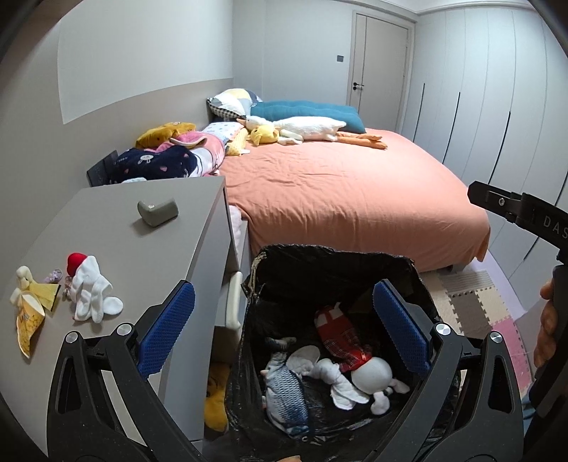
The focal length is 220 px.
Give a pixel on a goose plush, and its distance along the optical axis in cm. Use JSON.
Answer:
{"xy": [305, 130], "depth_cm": 148.4}

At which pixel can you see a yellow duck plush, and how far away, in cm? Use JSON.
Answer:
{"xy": [265, 135], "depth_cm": 140.2}

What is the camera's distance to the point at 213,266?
38.2 cm

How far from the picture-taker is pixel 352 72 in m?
2.31

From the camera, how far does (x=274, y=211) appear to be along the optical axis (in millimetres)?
872

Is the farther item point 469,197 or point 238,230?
point 238,230

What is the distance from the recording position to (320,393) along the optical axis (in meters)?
0.36

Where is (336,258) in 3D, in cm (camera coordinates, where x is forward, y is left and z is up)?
(38.5, -9.2, -5.8)

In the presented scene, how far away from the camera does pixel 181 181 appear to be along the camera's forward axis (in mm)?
444

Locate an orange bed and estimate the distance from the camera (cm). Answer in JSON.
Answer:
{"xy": [337, 185], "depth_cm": 103.2}

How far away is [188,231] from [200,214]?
4.2cm

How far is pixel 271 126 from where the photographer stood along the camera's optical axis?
1459mm

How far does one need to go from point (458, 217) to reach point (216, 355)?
129.9 cm

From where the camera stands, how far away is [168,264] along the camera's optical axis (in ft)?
0.86

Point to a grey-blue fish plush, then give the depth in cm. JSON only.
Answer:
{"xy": [284, 391], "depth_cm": 32.3}

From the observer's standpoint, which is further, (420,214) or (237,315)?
(420,214)

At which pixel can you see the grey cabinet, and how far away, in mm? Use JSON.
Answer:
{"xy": [117, 249], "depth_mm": 275}

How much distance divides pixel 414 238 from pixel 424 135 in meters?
2.16

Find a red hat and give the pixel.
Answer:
(76, 263)

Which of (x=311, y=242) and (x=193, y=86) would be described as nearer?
(x=311, y=242)

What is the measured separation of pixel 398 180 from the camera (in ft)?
3.60

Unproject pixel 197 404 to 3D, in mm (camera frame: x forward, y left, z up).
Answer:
(221, 129, -262)

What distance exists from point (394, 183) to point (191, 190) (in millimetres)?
1028
